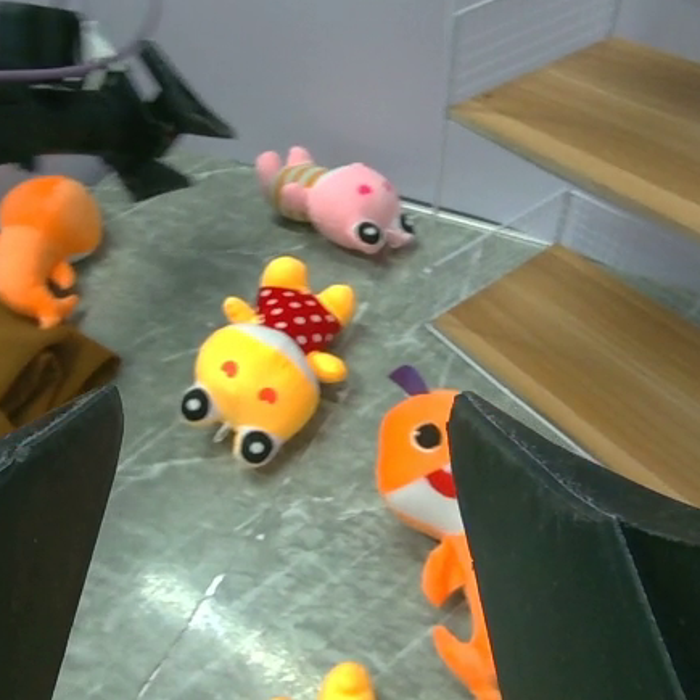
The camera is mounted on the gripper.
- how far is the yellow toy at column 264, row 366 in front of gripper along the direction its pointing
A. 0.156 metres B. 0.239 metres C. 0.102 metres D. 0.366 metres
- B
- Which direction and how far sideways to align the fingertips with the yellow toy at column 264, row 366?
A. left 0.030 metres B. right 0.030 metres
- A
